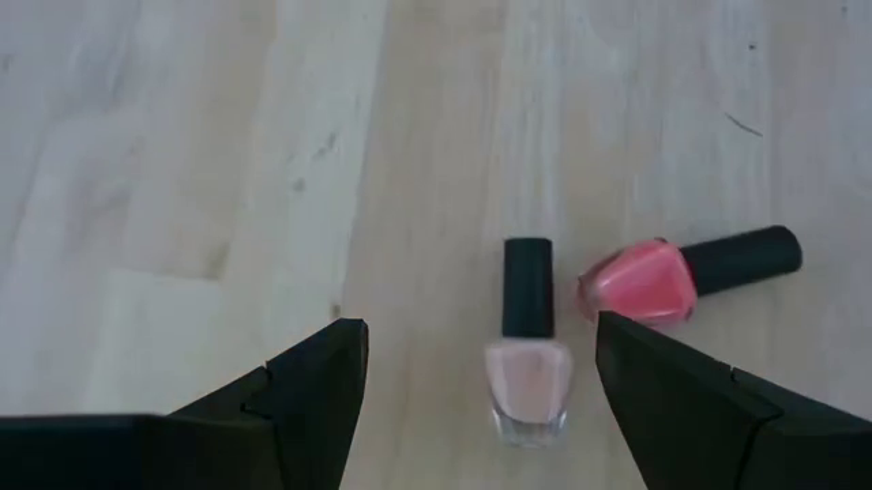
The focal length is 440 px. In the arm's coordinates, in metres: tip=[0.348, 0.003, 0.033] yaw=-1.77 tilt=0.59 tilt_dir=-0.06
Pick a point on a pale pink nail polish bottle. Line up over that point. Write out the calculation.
Pale pink nail polish bottle: pixel (527, 368)
Where the gripper would land: (482, 333)
Offset right in the picture ≈ 0.013 m
Offset up in the picture ≈ -0.011 m
Picture right, in the arm's axes = (cos(yaw), sin(yaw)) = (cos(-1.77), sin(-1.77)) = (-0.198, -0.980)
Picture up, in the arm's axes = (-sin(yaw), cos(yaw)) = (0.980, -0.198)
Move = offset right × picture right + offset up × picture up = 0.013 × (-0.198, -0.980) + (-0.011) × (0.980, -0.198) = (-0.013, -0.011) m
New position = tip + move = (0.348, 0.003) + (-0.013, -0.011) = (0.335, -0.008) m
Length of the move = √((-0.013)² + (-0.011)²) = 0.017 m
Lined up already (within 0.02 m)? 0.017 < 0.02, so yes
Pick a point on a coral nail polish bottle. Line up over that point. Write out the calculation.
Coral nail polish bottle: pixel (656, 278)
Where the gripper would land: (482, 333)
Offset right in the picture ≈ 0.051 m
Offset up in the picture ≈ 0.014 m
Picture right, in the arm's axes = (cos(yaw), sin(yaw)) = (cos(-1.77), sin(-1.77)) = (-0.198, -0.980)
Picture up, in the arm's axes = (-sin(yaw), cos(yaw)) = (0.980, -0.198)
Move = offset right × picture right + offset up × picture up = 0.051 × (-0.198, -0.980) + 0.014 × (0.980, -0.198) = (0.004, -0.053) m
New position = tip + move = (0.348, 0.003) + (0.004, -0.053) = (0.352, -0.050) m
Length of the move = √(0.004² + (-0.053)²) = 0.053 m
Lined up already (within 0.02 m)? 0.053 ≥ 0.02, so no
